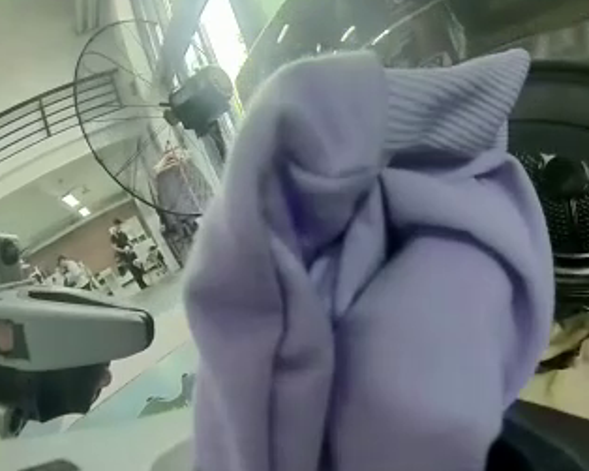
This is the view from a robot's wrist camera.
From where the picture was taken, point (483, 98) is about 8.0 cm away.
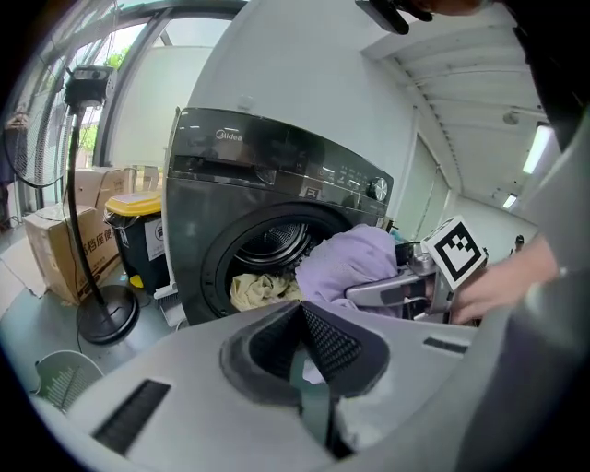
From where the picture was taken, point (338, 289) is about 19.0 cm away.
